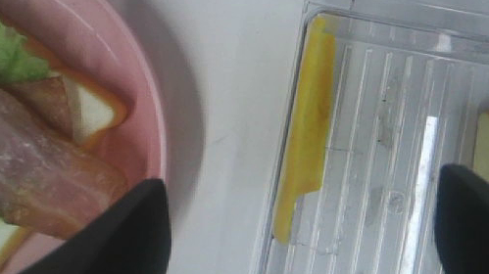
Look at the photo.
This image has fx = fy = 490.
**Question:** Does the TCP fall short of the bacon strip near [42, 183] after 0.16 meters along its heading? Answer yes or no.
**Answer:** no

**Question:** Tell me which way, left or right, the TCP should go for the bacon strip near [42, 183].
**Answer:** left

